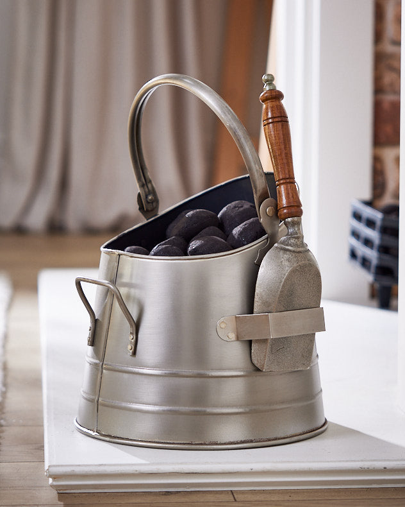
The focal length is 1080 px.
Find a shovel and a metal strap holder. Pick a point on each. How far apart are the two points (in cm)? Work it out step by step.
Shovel: pixel (287, 259), depth ≈ 128.3 cm
Metal strap holder: pixel (278, 335), depth ≈ 129.0 cm
Offset in the image plane ≈ 9.2 cm
Depth offset = 129.0 - 128.3 = 0.7 cm
Distance = √(offset in the image plane² + depth offset²) = √(9.2² + 0.7²) = 9.2 cm
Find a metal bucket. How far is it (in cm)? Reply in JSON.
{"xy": [180, 334], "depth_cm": 130.3}
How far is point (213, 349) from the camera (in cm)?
130.1
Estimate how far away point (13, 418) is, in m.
1.518
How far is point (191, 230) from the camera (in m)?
1.412
